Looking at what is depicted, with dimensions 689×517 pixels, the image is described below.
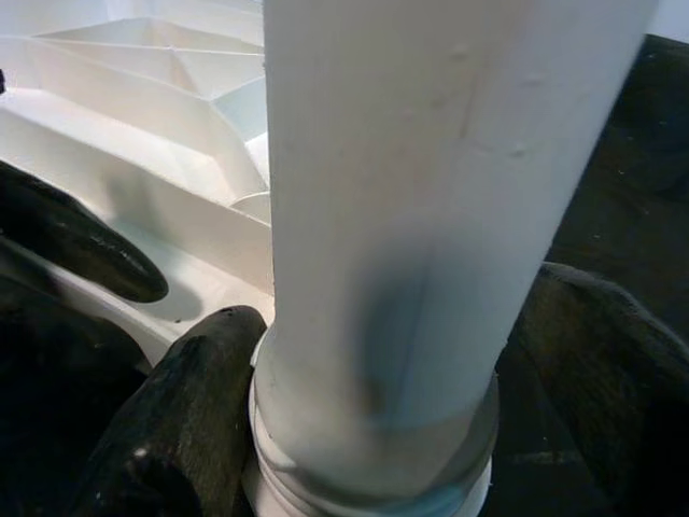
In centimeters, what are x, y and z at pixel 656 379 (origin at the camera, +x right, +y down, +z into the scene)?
(4.3, 1.7, 6.0)

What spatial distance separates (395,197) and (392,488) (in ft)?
0.148

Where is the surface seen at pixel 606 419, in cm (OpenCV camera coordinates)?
(3.9, 2.5, 6.4)

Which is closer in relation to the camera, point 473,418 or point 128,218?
point 473,418

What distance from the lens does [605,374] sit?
65 mm

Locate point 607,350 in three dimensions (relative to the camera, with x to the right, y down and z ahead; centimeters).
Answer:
(4.0, 1.5, 6.6)

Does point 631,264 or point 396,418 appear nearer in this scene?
point 396,418

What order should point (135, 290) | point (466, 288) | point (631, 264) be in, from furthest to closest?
point (631, 264)
point (135, 290)
point (466, 288)

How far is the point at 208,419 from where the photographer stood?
0.208ft

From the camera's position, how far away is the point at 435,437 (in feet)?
0.216

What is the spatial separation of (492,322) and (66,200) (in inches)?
5.16

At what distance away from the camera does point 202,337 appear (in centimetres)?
7.5

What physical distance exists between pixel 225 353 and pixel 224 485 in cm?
1.9

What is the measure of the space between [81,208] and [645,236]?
274 millimetres

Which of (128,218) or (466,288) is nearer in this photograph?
(466,288)

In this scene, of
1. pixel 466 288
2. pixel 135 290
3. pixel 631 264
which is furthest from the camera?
pixel 631 264

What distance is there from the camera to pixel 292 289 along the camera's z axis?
60mm

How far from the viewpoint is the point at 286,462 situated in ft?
0.227

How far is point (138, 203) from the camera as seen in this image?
16.6cm

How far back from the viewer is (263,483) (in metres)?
0.071

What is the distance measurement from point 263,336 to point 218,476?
0.92 inches

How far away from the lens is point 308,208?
0.175 feet
